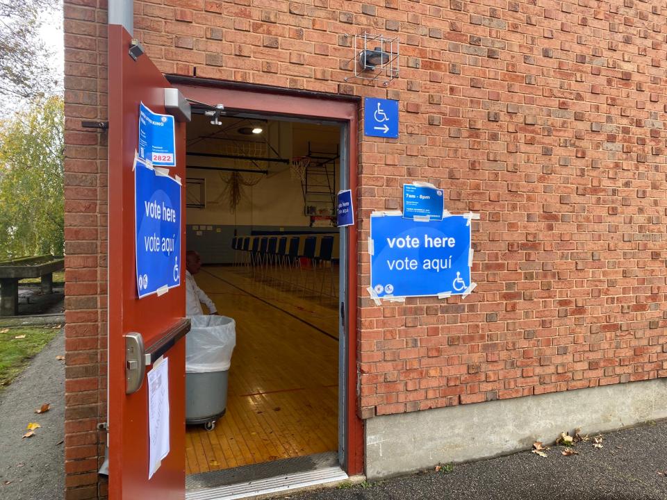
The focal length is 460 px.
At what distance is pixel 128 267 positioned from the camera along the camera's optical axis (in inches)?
66.8

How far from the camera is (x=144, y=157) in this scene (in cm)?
186

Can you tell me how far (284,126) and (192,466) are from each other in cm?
1491

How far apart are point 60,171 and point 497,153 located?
9.98m

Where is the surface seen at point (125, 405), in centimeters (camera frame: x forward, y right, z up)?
(167, -76, -57)

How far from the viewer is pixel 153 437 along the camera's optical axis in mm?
2029

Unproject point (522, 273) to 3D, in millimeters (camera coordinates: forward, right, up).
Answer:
(3270, 1348, -171)

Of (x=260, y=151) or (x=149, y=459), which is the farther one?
(x=260, y=151)

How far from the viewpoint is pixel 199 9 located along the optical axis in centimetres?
252

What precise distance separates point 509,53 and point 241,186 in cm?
1870

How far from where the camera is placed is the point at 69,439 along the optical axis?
7.72 ft

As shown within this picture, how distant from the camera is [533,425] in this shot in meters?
3.35

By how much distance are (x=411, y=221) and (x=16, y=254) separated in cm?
1125

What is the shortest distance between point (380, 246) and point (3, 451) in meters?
3.09

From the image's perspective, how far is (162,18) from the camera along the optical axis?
2.45 m

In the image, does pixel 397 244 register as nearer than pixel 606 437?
Yes

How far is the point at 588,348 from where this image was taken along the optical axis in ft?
11.4

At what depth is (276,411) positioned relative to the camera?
155 inches

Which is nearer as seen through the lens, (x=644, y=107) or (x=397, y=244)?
(x=397, y=244)

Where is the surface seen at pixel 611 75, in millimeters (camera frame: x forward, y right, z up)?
(3521, 2142, 1345)

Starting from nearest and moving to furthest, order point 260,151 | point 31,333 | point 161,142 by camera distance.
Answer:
point 161,142 → point 31,333 → point 260,151

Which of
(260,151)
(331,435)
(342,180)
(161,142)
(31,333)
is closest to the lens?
(161,142)

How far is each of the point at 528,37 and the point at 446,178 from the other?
48.3 inches
